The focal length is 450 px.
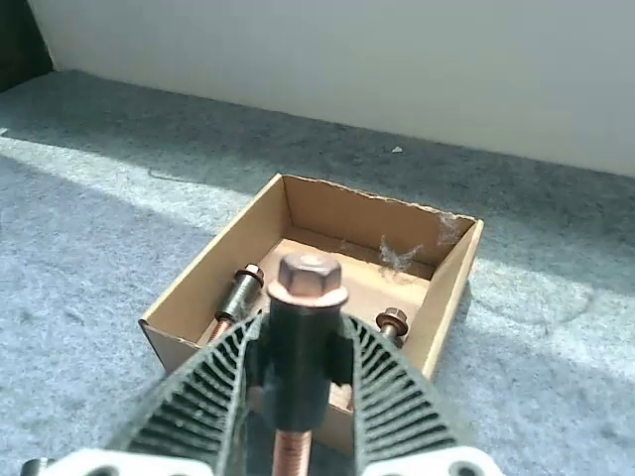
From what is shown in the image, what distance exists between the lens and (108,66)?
1.983 ft

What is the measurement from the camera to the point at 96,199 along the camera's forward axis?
40.8 cm

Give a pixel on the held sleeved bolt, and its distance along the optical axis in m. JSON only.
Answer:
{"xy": [306, 283], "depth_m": 0.103}

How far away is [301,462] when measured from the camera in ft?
0.401

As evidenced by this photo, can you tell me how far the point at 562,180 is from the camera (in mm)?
399

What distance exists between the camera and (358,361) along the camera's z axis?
0.101m

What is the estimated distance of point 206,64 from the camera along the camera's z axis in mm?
530

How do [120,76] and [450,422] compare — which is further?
[120,76]

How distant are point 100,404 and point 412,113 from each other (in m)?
0.367

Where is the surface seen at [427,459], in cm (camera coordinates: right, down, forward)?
(1.6, 3.6, 7.3)

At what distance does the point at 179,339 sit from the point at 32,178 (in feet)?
1.049

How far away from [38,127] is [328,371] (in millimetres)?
554

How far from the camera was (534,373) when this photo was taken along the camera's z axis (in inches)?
10.19

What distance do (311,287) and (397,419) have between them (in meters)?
0.034

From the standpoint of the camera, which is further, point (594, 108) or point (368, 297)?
point (594, 108)

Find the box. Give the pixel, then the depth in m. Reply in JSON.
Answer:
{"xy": [193, 292], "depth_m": 0.270}

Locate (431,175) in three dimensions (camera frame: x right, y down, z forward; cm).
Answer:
(9.5, -5.9, 41.6)

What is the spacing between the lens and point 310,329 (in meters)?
0.105

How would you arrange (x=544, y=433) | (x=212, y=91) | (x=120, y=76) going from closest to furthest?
(x=544, y=433) < (x=212, y=91) < (x=120, y=76)
